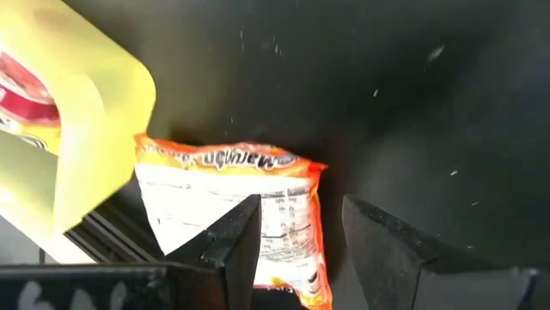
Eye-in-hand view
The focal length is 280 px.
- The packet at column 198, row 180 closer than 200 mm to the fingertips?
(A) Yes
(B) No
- (A)
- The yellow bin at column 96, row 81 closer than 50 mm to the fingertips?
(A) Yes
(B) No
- (B)
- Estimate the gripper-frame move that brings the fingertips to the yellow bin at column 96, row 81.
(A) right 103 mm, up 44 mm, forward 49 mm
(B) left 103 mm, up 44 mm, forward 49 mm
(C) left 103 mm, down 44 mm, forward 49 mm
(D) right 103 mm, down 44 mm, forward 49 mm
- (B)
